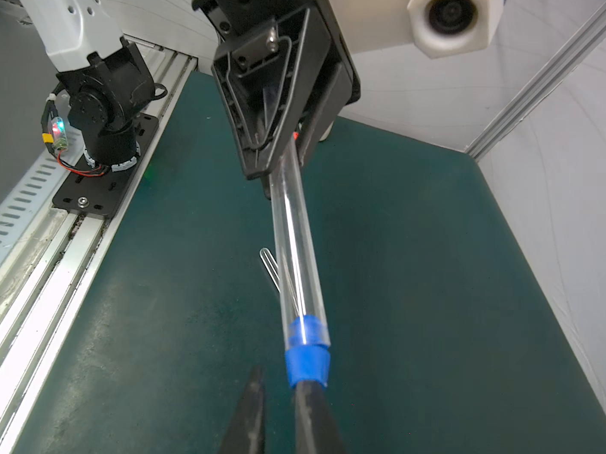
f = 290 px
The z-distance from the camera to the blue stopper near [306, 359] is 0.093 m.
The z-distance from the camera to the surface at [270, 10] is 0.156 m.
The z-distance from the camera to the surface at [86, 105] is 0.303 m.
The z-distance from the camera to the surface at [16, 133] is 0.370 m.
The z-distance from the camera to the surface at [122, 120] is 0.319 m.
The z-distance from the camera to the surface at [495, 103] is 0.705 m.
